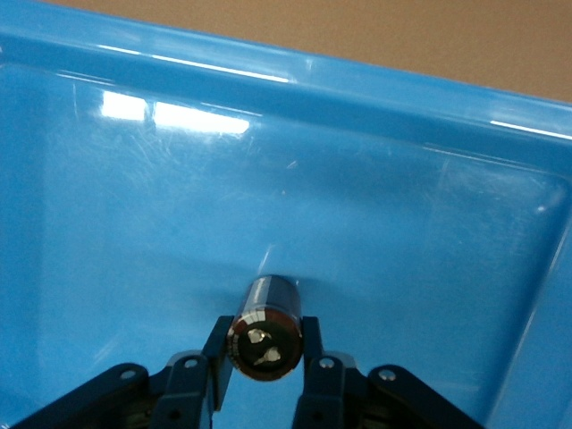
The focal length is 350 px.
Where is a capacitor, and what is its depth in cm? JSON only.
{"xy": [264, 332], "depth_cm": 13.0}
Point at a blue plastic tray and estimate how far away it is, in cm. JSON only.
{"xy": [180, 165], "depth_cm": 16.7}
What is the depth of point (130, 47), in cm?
13.2
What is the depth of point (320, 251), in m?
0.172
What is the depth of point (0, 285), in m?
0.188
